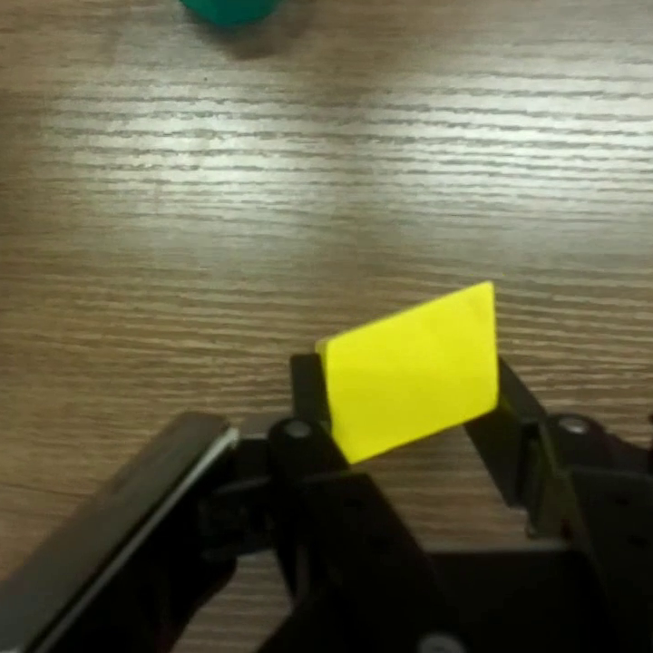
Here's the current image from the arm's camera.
### For a 7 cm opening, is the yellow block narrow enough? Reply YES or NO.
YES

### If you measured the yellow block with a tape, what would you get along its longest side?
3.8 cm

### Let me know the depth of the yellow block.
13.9 cm

